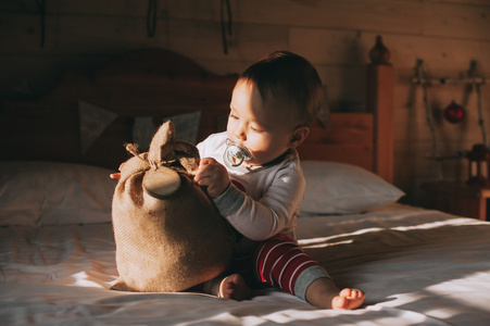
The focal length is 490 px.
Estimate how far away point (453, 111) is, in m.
2.711
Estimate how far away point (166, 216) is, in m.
0.832
